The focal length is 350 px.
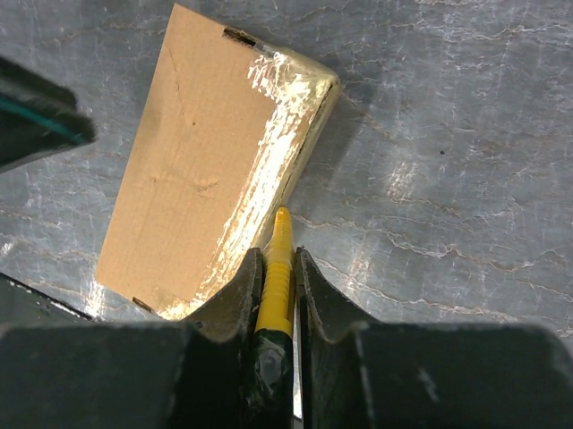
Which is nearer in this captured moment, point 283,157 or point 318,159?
point 283,157

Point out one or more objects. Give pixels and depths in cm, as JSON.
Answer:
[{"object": "yellow cutter", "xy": [279, 259], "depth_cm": 12.6}]

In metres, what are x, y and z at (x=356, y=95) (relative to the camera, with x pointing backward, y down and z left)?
(-0.215, -0.074, -0.044)

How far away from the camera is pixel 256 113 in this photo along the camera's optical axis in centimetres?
18.1

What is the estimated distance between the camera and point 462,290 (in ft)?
0.763

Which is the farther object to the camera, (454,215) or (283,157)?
(454,215)

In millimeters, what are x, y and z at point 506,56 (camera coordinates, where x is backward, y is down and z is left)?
(-192, -88, -123)

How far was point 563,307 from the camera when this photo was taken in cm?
22.1

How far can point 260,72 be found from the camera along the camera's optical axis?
0.574ft

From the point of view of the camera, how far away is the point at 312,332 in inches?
2.71

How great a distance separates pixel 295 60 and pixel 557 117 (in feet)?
0.496

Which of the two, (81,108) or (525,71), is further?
(81,108)

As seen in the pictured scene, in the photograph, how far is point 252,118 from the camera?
183mm

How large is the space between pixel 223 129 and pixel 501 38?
0.527 feet

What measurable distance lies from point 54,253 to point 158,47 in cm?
20.2

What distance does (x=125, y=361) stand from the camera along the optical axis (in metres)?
0.032

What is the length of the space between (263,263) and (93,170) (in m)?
0.211

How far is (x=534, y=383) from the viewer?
31mm
